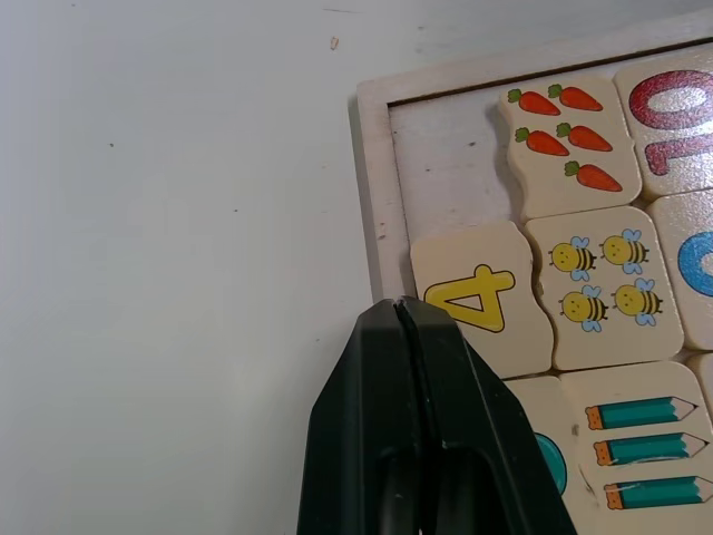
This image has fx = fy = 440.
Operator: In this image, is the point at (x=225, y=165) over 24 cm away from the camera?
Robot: No
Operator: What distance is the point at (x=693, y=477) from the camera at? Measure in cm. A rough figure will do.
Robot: 9 cm
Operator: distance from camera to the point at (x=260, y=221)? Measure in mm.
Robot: 121 mm
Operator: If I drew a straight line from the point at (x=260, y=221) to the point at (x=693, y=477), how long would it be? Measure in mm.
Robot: 115 mm
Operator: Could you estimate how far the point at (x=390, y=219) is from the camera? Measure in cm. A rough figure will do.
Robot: 11 cm
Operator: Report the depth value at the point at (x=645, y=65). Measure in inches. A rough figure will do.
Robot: 4 in
